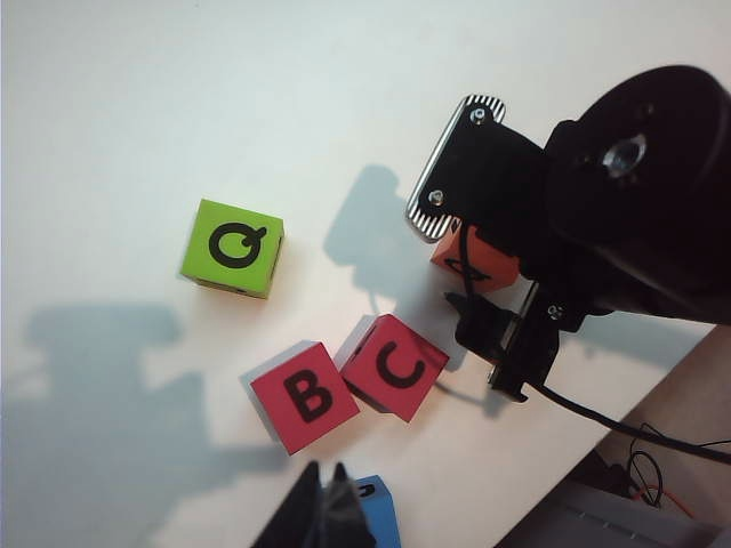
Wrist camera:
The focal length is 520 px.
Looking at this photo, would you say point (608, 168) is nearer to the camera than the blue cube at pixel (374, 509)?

Yes.

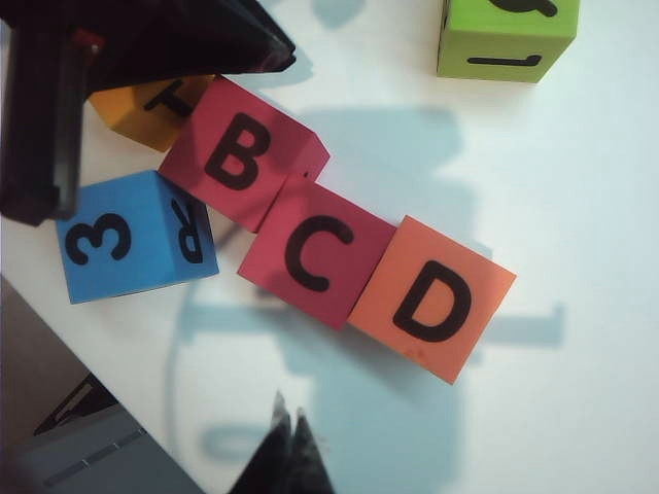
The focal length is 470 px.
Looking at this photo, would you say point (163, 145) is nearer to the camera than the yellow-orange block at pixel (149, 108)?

No.

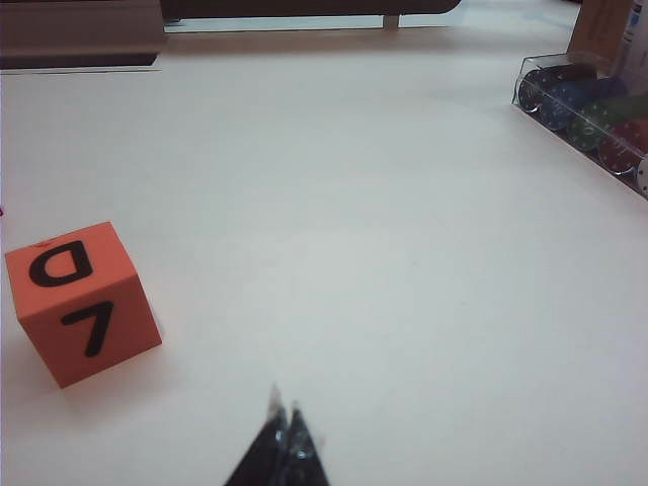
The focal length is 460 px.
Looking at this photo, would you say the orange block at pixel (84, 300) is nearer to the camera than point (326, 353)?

Yes.

